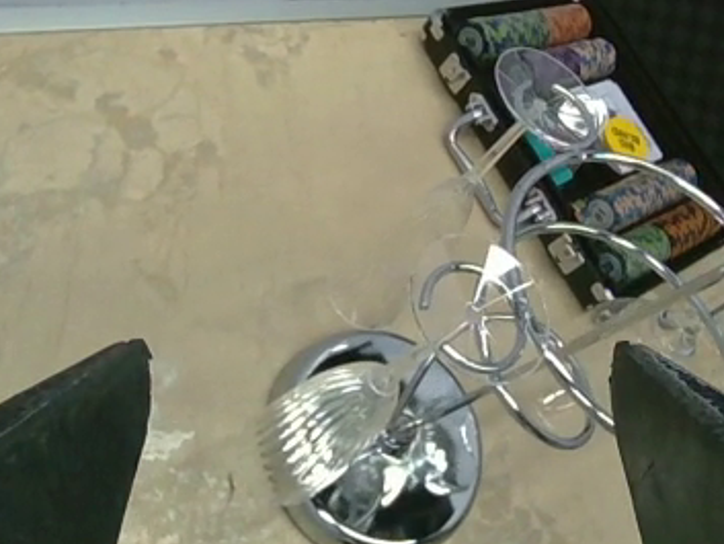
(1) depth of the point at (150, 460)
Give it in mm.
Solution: 455 mm
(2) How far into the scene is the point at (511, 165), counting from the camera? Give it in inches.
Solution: 26.1 in
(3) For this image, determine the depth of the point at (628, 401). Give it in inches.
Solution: 5.3 in
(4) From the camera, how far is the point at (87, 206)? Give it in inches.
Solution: 19.7 in
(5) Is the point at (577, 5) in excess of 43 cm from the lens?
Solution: yes
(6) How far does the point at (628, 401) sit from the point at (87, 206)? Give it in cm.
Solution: 42.9 cm
